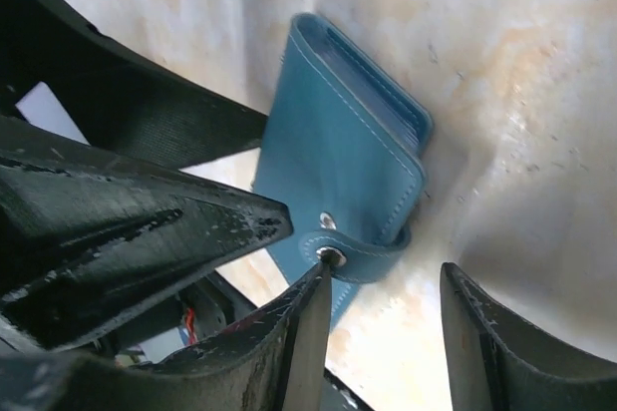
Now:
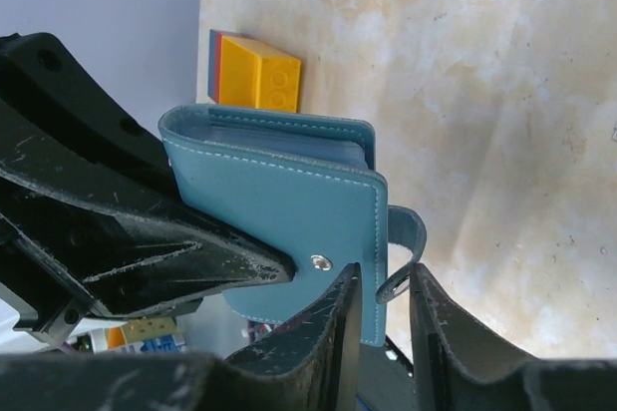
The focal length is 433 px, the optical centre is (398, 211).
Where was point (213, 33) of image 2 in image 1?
hidden
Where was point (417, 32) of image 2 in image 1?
[230, 0]
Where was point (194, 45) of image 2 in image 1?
hidden
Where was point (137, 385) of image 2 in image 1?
on the gripper
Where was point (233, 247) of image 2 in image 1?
moved
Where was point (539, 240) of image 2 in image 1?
hidden
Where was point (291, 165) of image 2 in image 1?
moved
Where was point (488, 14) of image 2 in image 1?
out of view
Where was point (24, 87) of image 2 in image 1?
out of view
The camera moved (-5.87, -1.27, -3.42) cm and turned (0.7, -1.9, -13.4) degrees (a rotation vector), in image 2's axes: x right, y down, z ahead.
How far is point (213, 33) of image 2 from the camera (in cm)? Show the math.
Same point in image 1: hidden, so can't triangulate
Depth ≈ 39.8 cm
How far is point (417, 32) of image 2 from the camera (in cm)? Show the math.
Same point in image 1: (230, 0)
Lens distortion: small
With the camera's turn undone = (230, 0) rotated by (-0.7, 1.9, 13.4) degrees = (299, -22)
Disparity in x = 299 - 417 = -118 px
Pixels from centre = 299 - 398 = -99 px
Depth = (focal length × move right - pixels from centre × move ahead) / disparity = (433 × (-5.87) - (-99) × (-3.42)) / (-118) = (-2541.71 - 338.58) / (-118) = -2880.29 / (-118) = 24.4 cm
